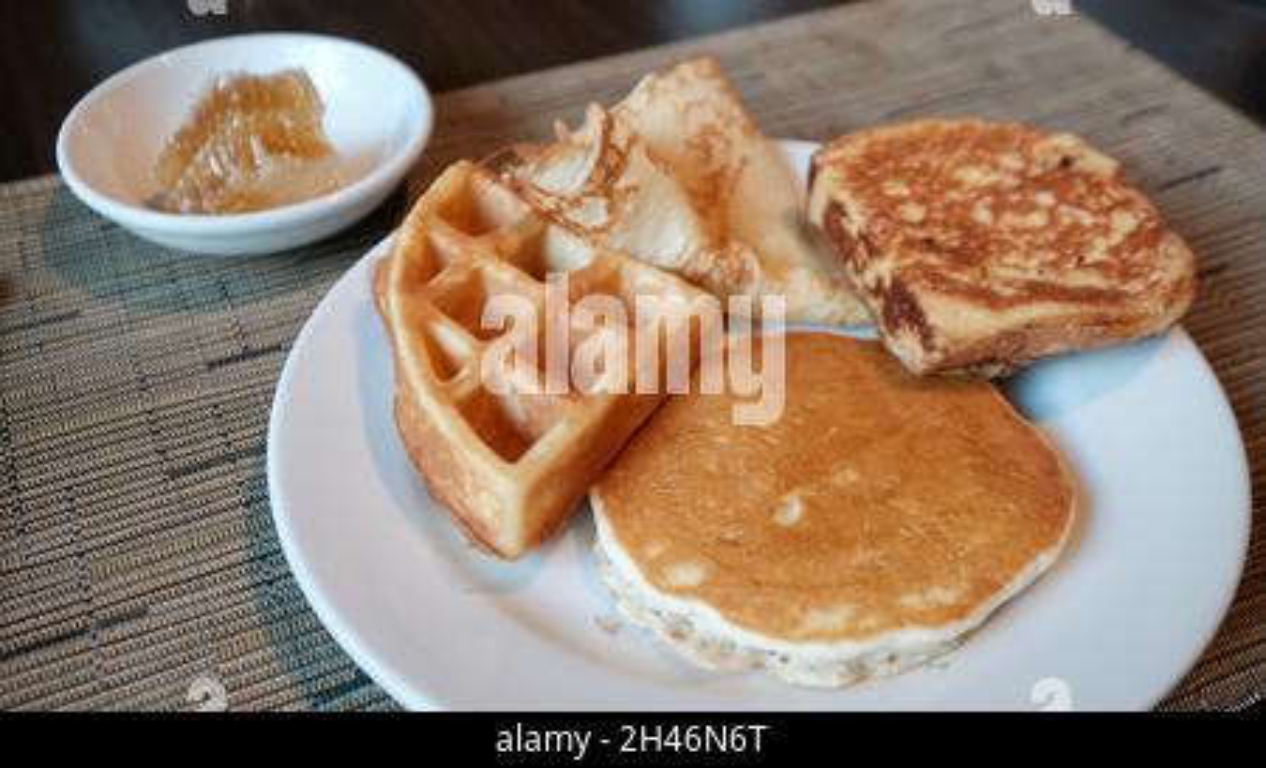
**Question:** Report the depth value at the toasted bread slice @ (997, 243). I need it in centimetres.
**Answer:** 49.8 centimeters.

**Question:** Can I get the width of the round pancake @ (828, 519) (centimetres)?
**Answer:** 12.0 centimeters.

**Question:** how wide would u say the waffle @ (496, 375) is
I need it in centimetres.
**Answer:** 8.0 centimeters.

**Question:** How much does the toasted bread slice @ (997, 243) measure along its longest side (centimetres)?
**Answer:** 11.4 centimeters.

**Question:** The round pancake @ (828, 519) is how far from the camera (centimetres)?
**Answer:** 43.2 centimeters.

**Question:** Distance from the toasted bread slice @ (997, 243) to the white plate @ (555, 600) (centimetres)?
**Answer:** 16.8 centimeters.

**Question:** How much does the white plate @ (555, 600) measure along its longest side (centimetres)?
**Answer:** 23.9 centimeters.

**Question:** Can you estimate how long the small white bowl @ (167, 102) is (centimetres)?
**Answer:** 13.1 centimeters.

